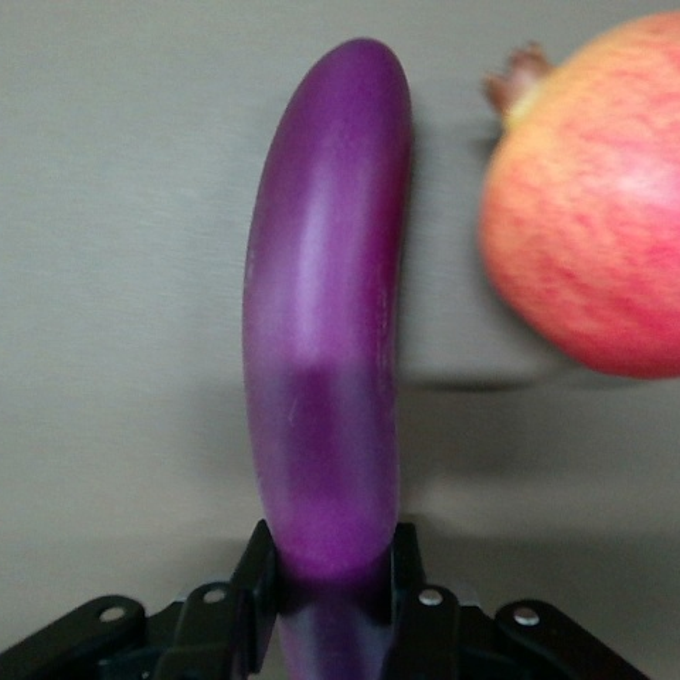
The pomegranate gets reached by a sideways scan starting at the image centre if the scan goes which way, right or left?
right
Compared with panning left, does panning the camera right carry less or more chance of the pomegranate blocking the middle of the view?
more
